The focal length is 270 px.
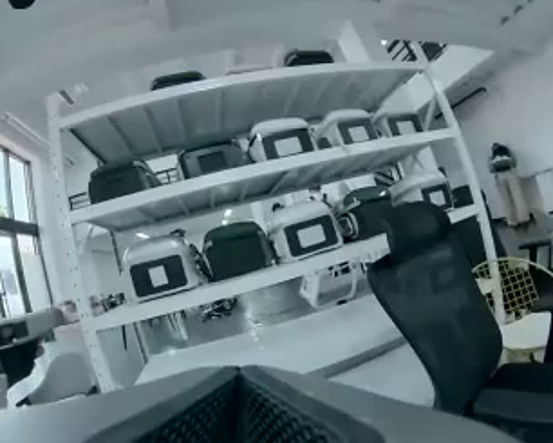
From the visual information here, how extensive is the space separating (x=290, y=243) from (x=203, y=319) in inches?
133.56

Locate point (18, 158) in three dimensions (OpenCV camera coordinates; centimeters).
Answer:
(-634.8, -168.8, 499.4)

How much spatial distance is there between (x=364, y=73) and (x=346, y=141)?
40.5 cm

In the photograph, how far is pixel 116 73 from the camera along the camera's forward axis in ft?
5.580

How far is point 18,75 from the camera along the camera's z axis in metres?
1.316

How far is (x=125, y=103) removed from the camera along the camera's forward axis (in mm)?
991

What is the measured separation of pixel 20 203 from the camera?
191.94 inches

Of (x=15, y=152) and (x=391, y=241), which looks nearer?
(x=391, y=241)

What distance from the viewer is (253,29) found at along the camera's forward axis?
1829mm

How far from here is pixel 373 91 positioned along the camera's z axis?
1603mm

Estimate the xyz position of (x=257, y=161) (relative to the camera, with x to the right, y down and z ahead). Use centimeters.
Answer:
(-8.5, -27.7, 124.9)

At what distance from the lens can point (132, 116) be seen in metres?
1.104

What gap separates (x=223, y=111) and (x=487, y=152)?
5.110 m

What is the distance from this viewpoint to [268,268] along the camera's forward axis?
3.963ft

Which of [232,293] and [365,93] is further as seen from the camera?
[365,93]

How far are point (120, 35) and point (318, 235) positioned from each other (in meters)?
1.902

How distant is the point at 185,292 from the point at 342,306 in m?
1.032

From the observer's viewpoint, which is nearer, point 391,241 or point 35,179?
point 391,241

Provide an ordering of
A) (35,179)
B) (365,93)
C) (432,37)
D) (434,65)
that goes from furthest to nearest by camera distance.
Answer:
1. (35,179)
2. (434,65)
3. (432,37)
4. (365,93)

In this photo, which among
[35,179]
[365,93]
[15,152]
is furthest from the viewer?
[35,179]

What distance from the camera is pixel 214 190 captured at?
1.228 meters

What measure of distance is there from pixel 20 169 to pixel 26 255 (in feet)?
7.595

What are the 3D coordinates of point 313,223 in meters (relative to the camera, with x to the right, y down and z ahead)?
(0.170, 0.008, 1.252)
